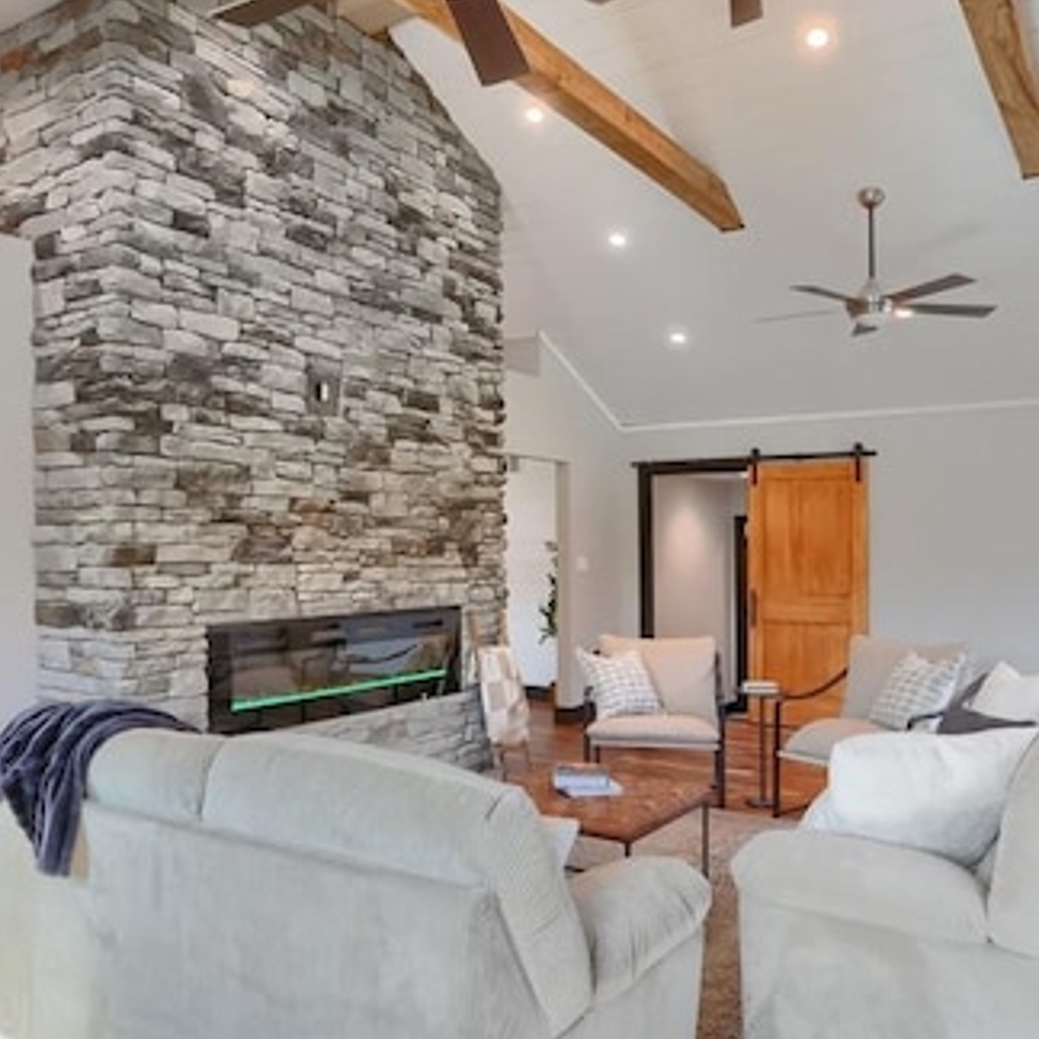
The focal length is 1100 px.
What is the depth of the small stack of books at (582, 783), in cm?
414.1
